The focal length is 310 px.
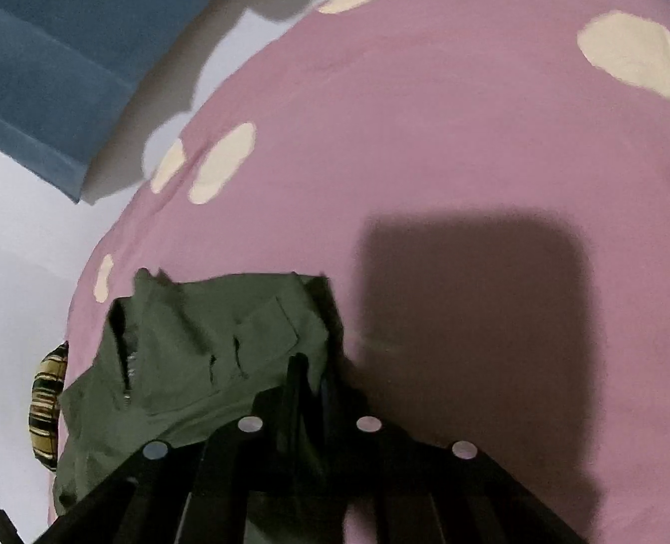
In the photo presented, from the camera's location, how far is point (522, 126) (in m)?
0.10

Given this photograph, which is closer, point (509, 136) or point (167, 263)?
point (509, 136)

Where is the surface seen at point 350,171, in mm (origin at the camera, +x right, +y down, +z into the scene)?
(9, -54, 159)

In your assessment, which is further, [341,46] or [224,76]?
[224,76]

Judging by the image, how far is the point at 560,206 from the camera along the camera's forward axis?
0.288ft

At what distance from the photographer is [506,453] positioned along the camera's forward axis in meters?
0.08

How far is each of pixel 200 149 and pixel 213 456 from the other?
1.178 feet

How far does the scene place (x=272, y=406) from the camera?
0.290 feet

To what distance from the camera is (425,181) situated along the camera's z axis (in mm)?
130

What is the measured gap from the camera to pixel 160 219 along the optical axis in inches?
13.20

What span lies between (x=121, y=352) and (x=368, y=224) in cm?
28.0

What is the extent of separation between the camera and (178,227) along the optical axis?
28.7 centimetres

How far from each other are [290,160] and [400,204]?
0.316 ft

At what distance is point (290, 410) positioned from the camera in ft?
0.28

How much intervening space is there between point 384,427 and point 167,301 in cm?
19.1

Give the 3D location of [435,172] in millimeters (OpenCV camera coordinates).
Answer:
(45, -44, 128)

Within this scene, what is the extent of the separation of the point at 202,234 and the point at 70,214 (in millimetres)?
901

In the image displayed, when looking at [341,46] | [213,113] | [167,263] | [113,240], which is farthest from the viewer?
[113,240]

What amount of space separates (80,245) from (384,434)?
122.2 cm

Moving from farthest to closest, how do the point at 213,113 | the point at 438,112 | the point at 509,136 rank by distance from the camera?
the point at 213,113
the point at 438,112
the point at 509,136

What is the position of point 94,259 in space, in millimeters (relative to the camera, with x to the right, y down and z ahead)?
(-622, -42, 621)

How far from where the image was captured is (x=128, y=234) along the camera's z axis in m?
0.43

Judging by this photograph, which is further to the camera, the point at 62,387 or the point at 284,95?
the point at 62,387
